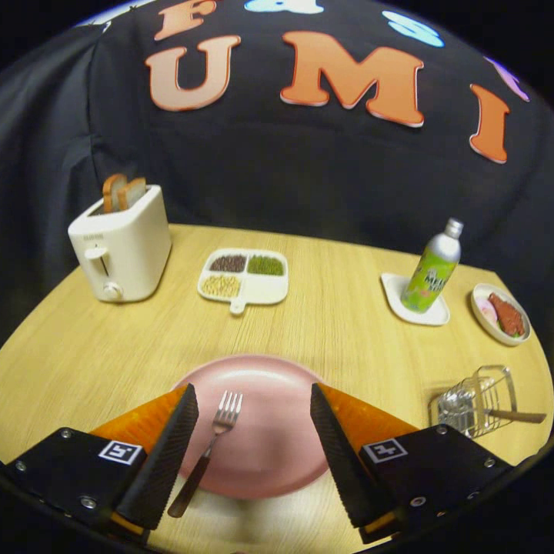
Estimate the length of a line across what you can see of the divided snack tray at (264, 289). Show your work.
Physical span ≈ 16.4 cm
Edge pixels: (199, 279), (288, 284)
Span in pixels = √((288 − 199)² + (284 − 279)²) = 89 px
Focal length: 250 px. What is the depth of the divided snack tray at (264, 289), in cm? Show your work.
Depth = focal length × physical span / span in pixels = 250 × 16.4 / 89 = 46.1 cm
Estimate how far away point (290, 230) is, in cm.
72.2
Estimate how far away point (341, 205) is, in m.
0.61
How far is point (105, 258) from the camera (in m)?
0.33
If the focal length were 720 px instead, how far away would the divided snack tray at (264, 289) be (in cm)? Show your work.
Depth = focal length × physical span / span in pixels = 720 × 16.4 / 89 = 132.7 cm
